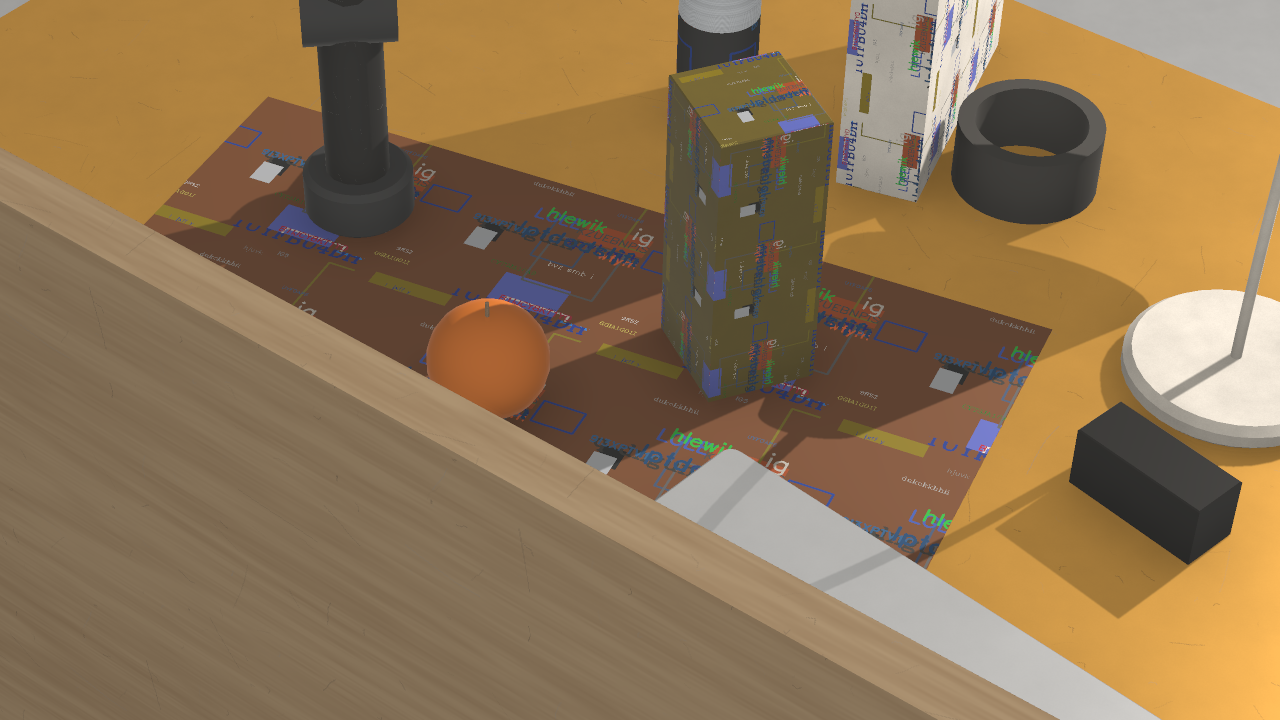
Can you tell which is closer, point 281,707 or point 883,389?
point 281,707

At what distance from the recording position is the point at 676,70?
1.828 m

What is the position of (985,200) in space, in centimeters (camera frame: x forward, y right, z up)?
(176.2, 22.9, 10.6)

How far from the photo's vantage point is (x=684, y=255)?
5.242 ft

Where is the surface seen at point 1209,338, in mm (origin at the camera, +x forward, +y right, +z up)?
(1650, 353, 13)

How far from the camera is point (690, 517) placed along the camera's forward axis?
1.531m

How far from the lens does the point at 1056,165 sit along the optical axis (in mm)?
1731

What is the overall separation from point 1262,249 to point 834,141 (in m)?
0.350

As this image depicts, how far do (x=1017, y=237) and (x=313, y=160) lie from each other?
465 millimetres

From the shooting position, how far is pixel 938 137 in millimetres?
1790

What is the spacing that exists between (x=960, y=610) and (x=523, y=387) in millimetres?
291

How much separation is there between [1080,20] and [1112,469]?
1885 mm

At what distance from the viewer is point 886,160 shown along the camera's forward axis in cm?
176.3

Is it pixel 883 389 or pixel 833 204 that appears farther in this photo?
pixel 833 204

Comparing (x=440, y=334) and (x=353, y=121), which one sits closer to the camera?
(x=440, y=334)

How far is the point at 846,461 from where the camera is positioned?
5.203 feet

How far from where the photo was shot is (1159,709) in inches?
56.86
